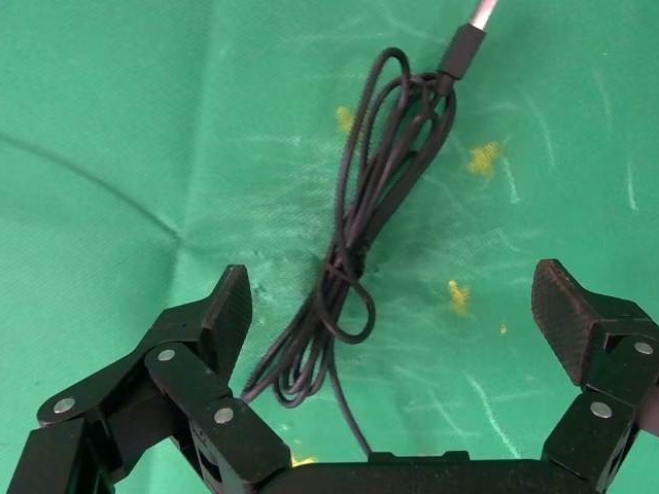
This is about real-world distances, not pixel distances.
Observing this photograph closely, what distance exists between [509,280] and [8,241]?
0.638 feet

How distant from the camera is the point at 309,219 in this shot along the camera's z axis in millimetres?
177

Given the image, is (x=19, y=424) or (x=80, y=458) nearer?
(x=80, y=458)

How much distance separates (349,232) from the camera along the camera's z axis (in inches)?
6.71

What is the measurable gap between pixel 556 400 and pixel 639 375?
0.126m

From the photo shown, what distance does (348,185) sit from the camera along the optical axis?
0.575 ft

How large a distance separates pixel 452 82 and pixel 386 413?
0.137 metres

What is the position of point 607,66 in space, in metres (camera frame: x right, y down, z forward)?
(0.115, -0.075, 0.177)

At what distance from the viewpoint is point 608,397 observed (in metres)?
0.080

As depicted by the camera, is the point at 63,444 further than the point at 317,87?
No

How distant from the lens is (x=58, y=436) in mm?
82

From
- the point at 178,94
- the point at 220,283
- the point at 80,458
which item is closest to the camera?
the point at 80,458

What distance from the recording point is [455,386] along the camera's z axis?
0.629ft

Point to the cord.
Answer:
[355, 258]

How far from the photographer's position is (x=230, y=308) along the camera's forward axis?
0.428ft

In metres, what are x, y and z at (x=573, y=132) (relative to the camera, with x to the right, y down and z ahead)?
(0.101, -0.048, 0.180)

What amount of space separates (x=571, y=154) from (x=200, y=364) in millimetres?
167

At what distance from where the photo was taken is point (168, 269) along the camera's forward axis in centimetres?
17.6
